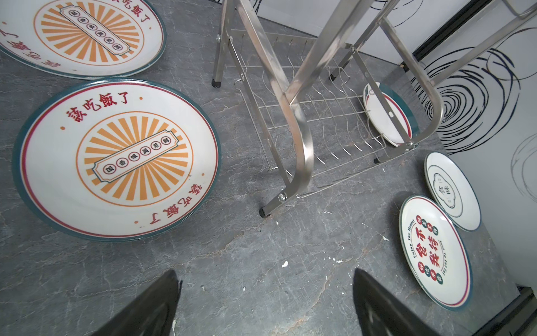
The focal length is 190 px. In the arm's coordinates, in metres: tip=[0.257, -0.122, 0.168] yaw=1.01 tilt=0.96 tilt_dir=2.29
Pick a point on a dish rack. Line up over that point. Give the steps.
Dish rack: pixel (302, 139)
Going straight down, the gripper lands at: (215, 271)
Offset right in the image ≈ 0.043 m
Offset up in the image ≈ 0.099 m
Image right, in the arm's axes = (cos(yaw), sin(yaw)) = (cos(1.01), sin(1.01)) = (0.532, 0.847)
Image up, in the arm's axes = (-sin(yaw), cos(yaw)) = (-0.847, 0.532)
Move = offset right * image right + offset up * image up = 0.043 * (0.532, 0.847) + 0.099 * (-0.847, 0.532) = (-0.061, 0.089) m
Goal = tip + move = (0.257, -0.122) + (-0.061, 0.089) = (0.196, -0.033) m
Length of the move = sqrt((-0.061)^2 + 0.089^2) = 0.108 m
Lined up already (within 0.02 m)? 0.108 >= 0.02, so no
